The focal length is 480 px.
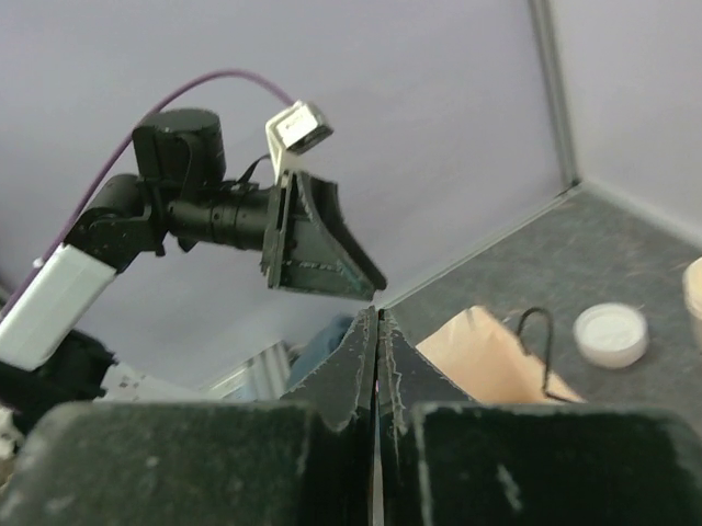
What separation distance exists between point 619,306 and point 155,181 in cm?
62.6

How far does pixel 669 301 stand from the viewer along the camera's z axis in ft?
2.238

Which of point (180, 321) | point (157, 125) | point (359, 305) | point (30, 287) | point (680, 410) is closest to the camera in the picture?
point (157, 125)

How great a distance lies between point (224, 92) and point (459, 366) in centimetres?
55.0

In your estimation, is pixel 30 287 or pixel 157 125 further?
pixel 30 287

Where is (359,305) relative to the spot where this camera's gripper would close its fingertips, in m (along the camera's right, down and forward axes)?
(0.011, 0.072, 0.859)

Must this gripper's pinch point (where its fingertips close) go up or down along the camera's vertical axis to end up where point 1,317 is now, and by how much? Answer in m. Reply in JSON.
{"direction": "down", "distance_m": 0.037}

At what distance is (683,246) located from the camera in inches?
29.36

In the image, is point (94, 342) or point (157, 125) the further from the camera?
point (94, 342)

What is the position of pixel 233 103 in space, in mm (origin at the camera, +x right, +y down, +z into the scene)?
(-185, -252, 762)

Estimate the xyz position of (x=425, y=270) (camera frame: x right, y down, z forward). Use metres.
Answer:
(0.156, 0.015, 0.982)

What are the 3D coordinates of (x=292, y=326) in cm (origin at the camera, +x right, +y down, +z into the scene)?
(-12.1, 13.2, 100.3)

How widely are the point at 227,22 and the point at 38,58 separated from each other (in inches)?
10.02

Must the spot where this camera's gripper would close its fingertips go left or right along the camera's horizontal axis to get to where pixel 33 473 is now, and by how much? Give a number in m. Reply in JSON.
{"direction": "left", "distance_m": 0.029}

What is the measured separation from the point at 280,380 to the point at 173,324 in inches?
8.99

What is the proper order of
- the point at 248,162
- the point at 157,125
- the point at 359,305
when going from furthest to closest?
the point at 359,305, the point at 248,162, the point at 157,125

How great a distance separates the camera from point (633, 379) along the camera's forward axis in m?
0.622

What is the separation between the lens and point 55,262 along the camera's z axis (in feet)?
1.505

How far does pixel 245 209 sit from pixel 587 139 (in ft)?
2.521

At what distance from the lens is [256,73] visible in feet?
2.452

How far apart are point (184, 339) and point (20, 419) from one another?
1.316 ft

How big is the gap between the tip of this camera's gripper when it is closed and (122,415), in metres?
0.117

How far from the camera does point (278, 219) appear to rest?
0.397 m

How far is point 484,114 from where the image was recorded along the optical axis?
35.11 inches

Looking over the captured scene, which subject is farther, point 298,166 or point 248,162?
point 248,162

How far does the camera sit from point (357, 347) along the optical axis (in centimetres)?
10.7

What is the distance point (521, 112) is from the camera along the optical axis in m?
0.911
